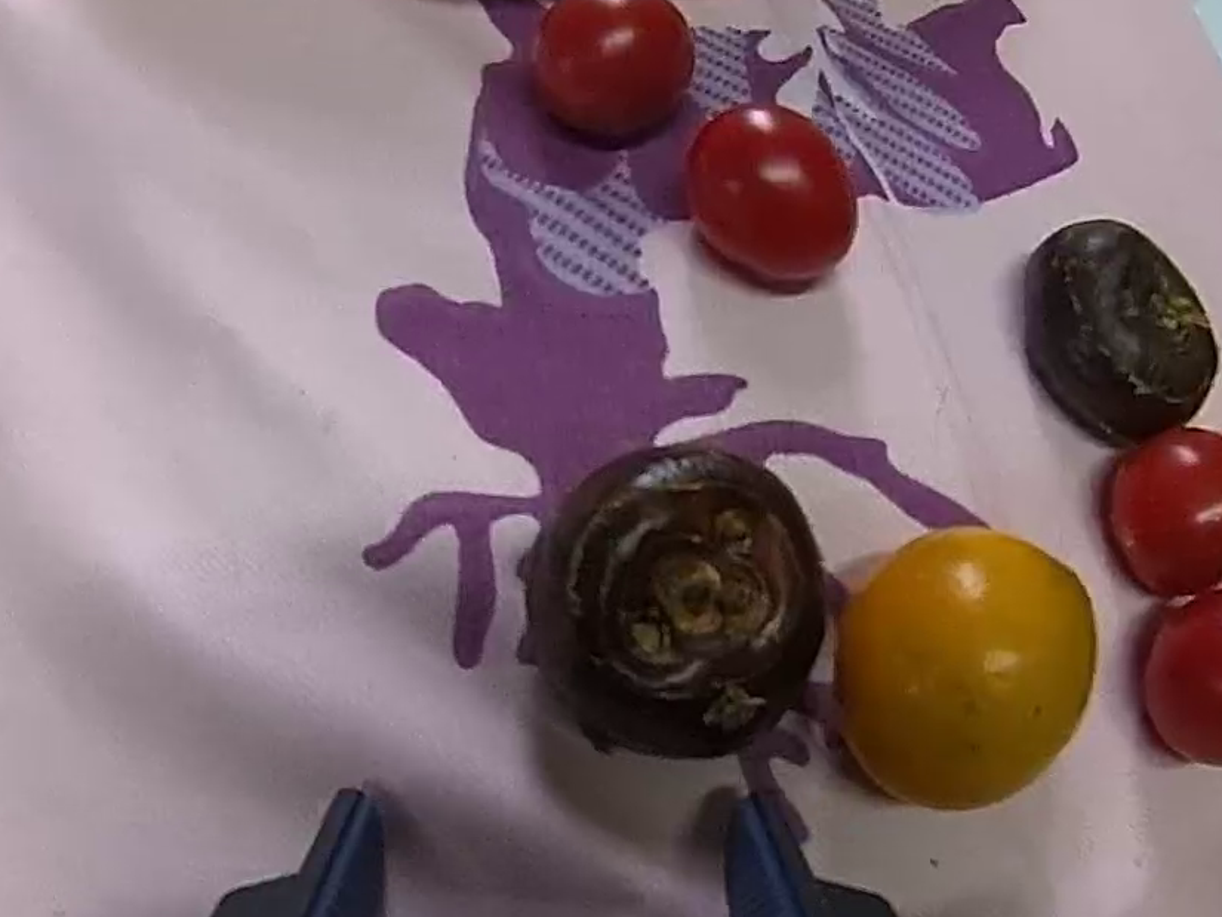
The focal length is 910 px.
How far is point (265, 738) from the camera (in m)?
0.129
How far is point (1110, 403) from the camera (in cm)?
13.6
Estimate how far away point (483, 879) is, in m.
0.124
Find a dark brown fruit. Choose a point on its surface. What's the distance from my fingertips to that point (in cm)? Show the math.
Where the fingertips would meet: at (549, 816), depth ≈ 13.1 cm
Dark brown fruit: at (679, 569), depth ≈ 11.8 cm
Forward = object depth - fingertip depth = 11.8 - 13.1 = -1.3 cm
Right of the fingertips ≈ 1.7 cm
Down from the fingertips ≈ -3.6 cm
Total distance = sqrt(forward^2 + right^2 + down^2) = sqrt((-1.3)^2 + 1.7^2 + (-3.6)^2) = 4.2 cm
